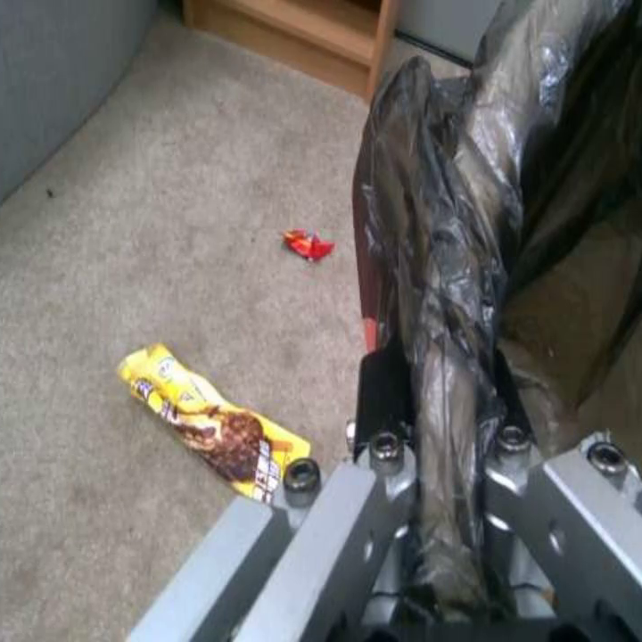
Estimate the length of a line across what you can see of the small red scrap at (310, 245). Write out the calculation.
Actual size ≈ 6.5 cm
Edge pixels: (285, 233), (327, 254)
Size in pixels = √((327 - 285)² + (254 - 233)²) = 47 px
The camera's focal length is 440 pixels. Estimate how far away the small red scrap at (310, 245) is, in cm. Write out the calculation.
Depth = focal length × actual size / size in pixels = 440 × 6.5 / 47 = 60.9 cm
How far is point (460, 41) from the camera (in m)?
1.167
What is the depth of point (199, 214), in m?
0.620
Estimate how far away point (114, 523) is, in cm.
39.1
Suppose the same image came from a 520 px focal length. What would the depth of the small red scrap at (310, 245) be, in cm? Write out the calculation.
Depth = focal length × actual size / size in pixels = 520 × 6.5 / 47 = 71.9 cm
